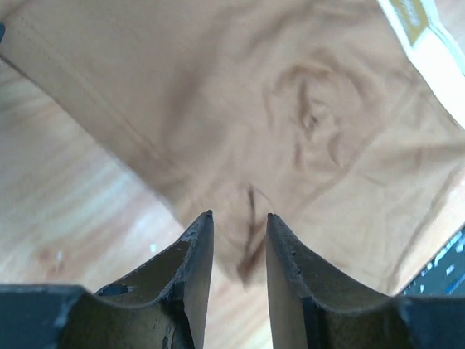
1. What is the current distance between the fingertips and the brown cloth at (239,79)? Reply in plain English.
Looks like 3.6 inches.
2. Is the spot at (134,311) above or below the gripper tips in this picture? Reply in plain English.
In the picture, the spot at (134,311) is below the gripper tips.
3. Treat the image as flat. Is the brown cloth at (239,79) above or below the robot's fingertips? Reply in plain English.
In the image, the brown cloth at (239,79) is above the robot's fingertips.
